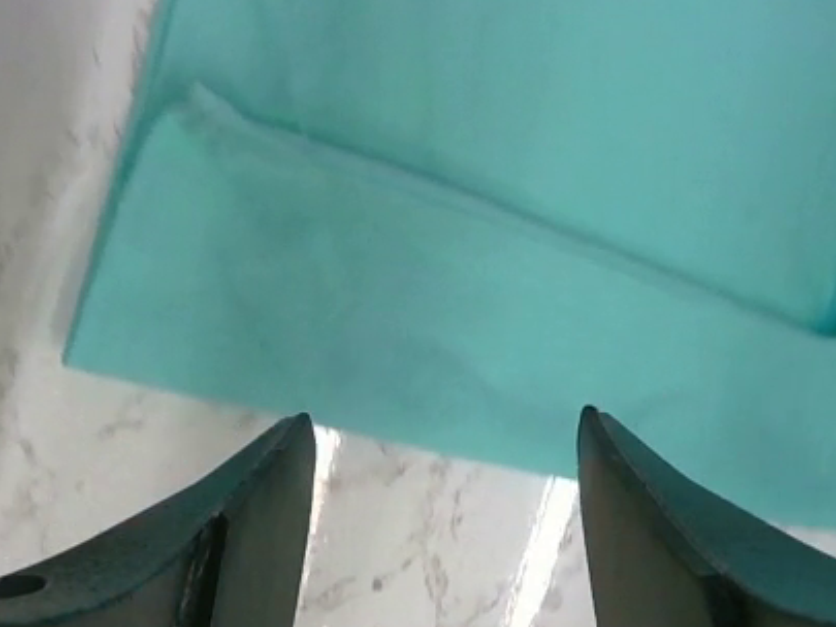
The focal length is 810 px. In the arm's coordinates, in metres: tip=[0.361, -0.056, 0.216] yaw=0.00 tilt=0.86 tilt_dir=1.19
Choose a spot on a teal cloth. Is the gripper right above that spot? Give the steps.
Teal cloth: pixel (680, 133)
Going straight down, the gripper lands at: (257, 332)
Error right in the image: about 0.205 m
Error up in the image: about 0.091 m
Image right, in the arm's axes = (cos(yaw), sin(yaw)) = (cos(0.00), sin(0.00)) = (1.000, 0.000)
Image up, in the arm's axes = (-sin(yaw), cos(yaw)) = (0.000, 1.000)
Move = error right * image right + error up * image up = 0.205 * (1.000, 0.000) + 0.091 * (0.000, 1.000) = (0.205, 0.091) m
Goal = tip + move = (0.361, -0.056) + (0.205, 0.091) = (0.566, 0.035) m
Length of the move = sqrt(0.205^2 + 0.091^2) = 0.224 m
Lined up (within 0.02 m)? 0.224 >= 0.02, so no
